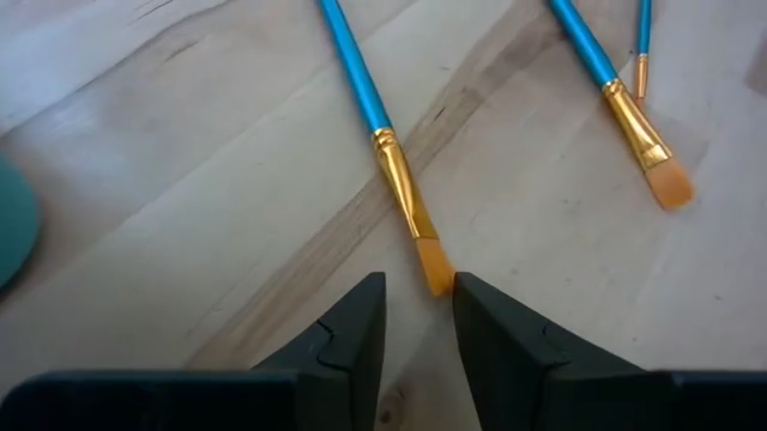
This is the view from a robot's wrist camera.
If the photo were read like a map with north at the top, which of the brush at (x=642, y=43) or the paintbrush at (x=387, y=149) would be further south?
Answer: The paintbrush.
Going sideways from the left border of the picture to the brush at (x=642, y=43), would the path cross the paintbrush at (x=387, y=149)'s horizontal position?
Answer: Yes.
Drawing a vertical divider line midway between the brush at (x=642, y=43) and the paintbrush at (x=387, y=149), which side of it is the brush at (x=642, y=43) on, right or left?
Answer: Right.
